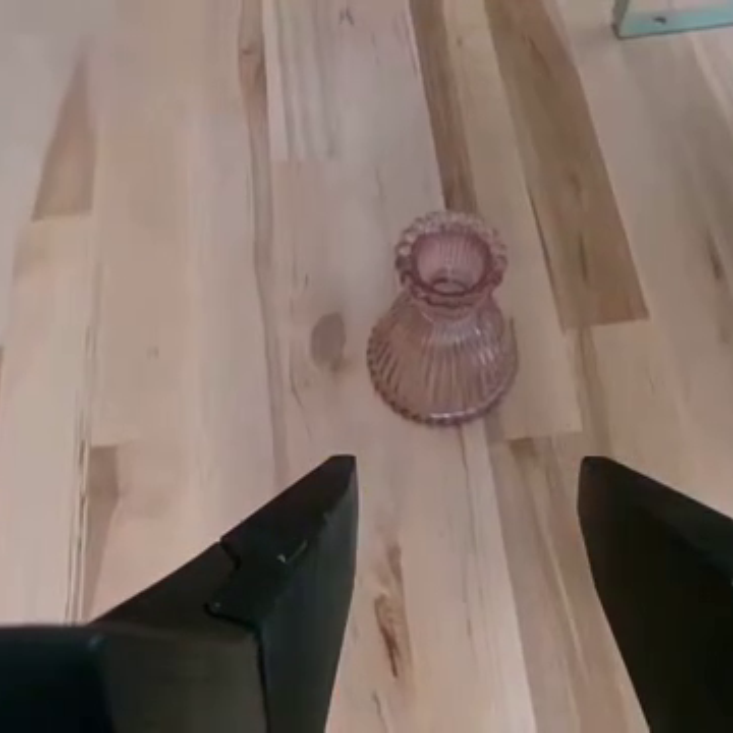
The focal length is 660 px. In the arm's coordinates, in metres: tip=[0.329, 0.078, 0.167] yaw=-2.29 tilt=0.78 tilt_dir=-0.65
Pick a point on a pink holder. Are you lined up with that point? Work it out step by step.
Pink holder: at (444, 328)
Spot straight below the gripper: (470, 592)
Error right in the image ≈ -0.007 m
Error up in the image ≈ 0.093 m
Image right, in the arm's axes = (cos(yaw), sin(yaw)) = (cos(-2.29), sin(-2.29)) = (-0.659, -0.752)
Image up, in the arm's axes = (-sin(yaw), cos(yaw)) = (0.752, -0.659)
Move = error right * image right + error up * image up = -0.007 * (-0.659, -0.752) + 0.093 * (0.752, -0.659) = (0.075, -0.056) m
Target = tip + move = (0.329, 0.078) + (0.075, -0.056) = (0.404, 0.022) m
Distance to move = sqrt(0.075^2 + (-0.056)^2) = 0.094 m
Lined up (within 0.02 m)? 0.094 >= 0.02, so no
